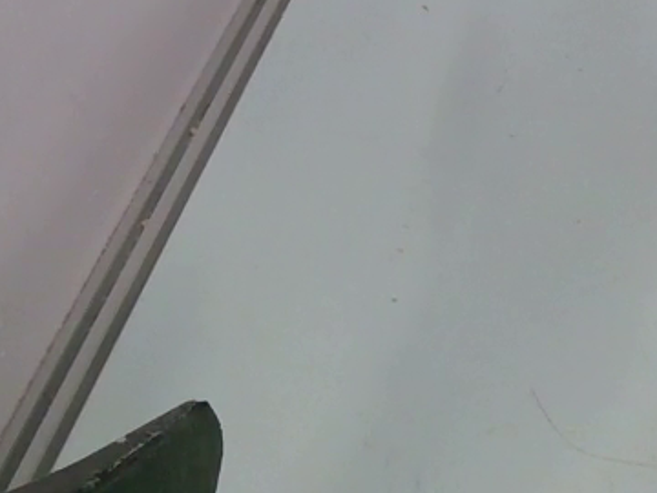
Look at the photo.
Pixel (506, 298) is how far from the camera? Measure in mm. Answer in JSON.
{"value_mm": 419}
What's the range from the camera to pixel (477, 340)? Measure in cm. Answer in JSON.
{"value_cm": 40.9}
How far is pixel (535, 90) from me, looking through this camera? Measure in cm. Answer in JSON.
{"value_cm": 49.8}
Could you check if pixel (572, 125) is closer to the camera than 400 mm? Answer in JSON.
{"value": false}
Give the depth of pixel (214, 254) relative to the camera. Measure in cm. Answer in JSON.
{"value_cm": 47.3}
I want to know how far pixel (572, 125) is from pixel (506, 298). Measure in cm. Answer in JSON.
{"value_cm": 13.0}
